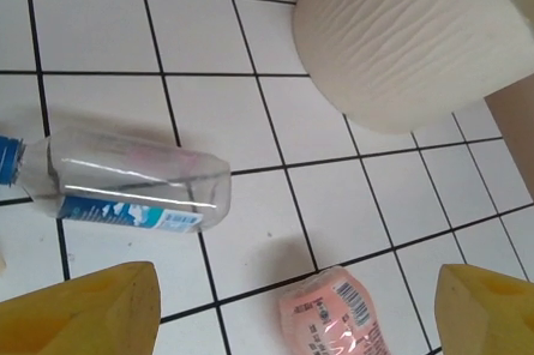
Would pushing the blue-capped bottle seen at [109, 179] toward the pink bottle seen at [331, 329] send it rightward in this image?
Answer:
Yes
From the camera's view, a person staring at the pink bottle seen at [331, 329] hears 'look at the blue-capped bottle seen at [109, 179]'. Which way do they turn, right or left?
Answer:
Left
Cutting away the image from the top down, is the pink bottle seen at [331, 329] gone before the blue-capped bottle seen at [109, 179]?
Answer:
No
Tearing strips off a print of this image starting at its bottom, which of the pink bottle seen at [331, 329] or the blue-capped bottle seen at [109, 179] is torn away first?
Answer:
The pink bottle
